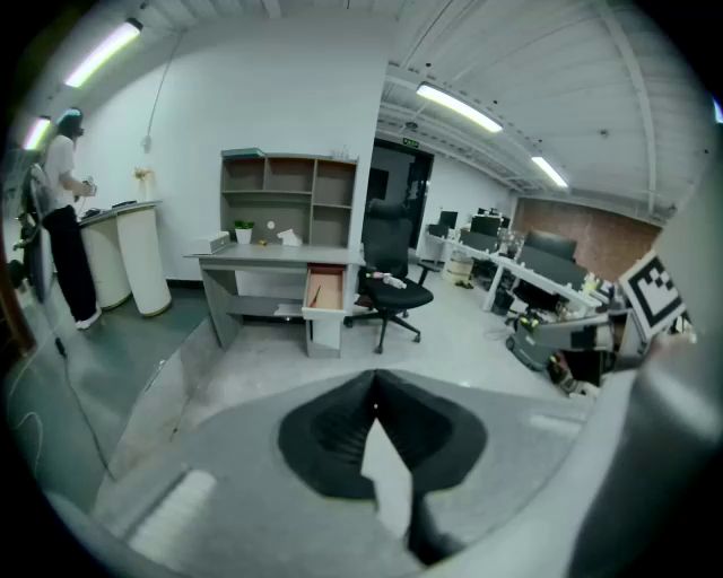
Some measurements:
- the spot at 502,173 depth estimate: 345 centimeters
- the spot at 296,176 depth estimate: 104 centimeters
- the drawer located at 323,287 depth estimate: 95 centimeters
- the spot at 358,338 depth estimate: 147 centimeters
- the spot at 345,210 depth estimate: 120 centimeters
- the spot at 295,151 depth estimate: 93 centimeters
